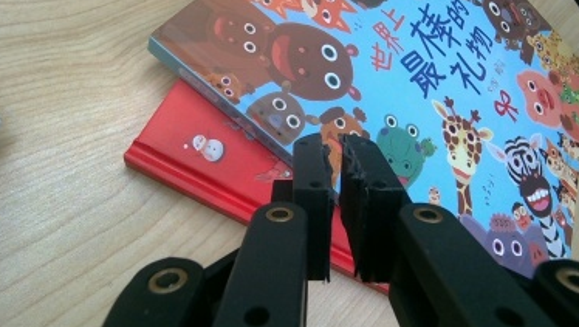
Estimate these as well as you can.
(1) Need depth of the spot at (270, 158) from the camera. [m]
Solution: about 0.151 metres
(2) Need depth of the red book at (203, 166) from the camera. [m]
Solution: about 0.138 metres
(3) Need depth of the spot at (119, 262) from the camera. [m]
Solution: about 0.127 metres
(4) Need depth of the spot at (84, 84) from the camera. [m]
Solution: about 0.139 metres
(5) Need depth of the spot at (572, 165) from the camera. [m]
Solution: about 0.236 metres
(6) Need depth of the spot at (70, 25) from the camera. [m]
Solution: about 0.143 metres
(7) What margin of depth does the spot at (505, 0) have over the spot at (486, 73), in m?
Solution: about 0.038 metres
